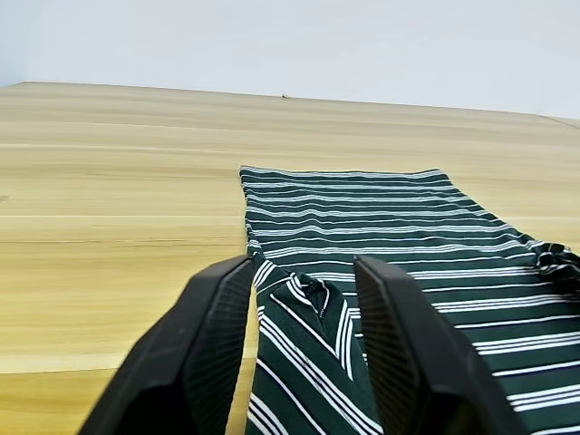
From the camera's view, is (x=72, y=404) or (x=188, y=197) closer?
(x=72, y=404)

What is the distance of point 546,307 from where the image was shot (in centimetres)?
21.6

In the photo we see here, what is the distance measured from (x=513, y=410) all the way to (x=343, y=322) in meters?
0.139

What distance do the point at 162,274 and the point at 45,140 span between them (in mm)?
352

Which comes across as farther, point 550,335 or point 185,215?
point 185,215

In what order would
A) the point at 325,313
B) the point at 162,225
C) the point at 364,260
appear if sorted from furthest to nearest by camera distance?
the point at 162,225, the point at 325,313, the point at 364,260

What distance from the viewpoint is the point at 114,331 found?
17.6cm

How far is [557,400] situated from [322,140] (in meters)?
0.453

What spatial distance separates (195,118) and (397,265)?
1.579 ft

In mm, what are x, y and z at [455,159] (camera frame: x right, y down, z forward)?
(281, -132, 482)

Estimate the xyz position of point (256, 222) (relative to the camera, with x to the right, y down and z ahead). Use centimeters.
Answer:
(-3.8, -1.3, 27.7)

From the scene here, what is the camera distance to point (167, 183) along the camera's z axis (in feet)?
1.077

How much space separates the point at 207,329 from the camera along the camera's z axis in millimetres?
60

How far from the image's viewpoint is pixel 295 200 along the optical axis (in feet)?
1.045

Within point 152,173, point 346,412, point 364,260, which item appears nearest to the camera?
point 364,260

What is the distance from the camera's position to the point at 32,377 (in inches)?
5.84

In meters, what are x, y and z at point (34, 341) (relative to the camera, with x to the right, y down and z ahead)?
(-0.157, 0.064, 0.164)

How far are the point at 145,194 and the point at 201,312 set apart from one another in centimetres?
28.9

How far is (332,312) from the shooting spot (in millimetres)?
187

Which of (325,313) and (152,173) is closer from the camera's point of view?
(325,313)

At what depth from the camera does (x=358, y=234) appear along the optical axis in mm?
277

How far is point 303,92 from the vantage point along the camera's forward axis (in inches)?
30.17

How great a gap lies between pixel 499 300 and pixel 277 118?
515mm
